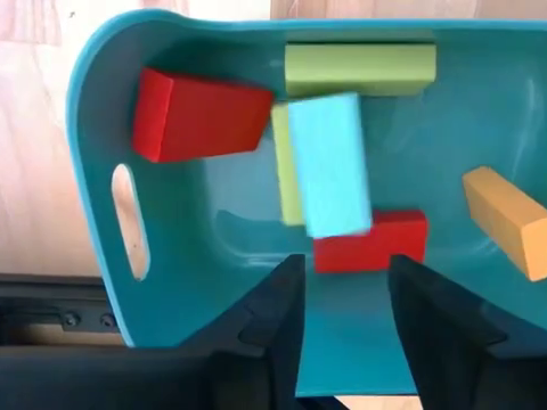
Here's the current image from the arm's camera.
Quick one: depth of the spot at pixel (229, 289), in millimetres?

202 millimetres

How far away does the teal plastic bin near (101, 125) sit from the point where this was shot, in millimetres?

122 millimetres

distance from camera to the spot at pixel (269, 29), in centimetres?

12.1 centimetres

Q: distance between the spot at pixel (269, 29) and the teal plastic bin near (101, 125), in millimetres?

62 millimetres

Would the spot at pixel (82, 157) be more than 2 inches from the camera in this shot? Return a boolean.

true

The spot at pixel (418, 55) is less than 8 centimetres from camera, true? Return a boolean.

false

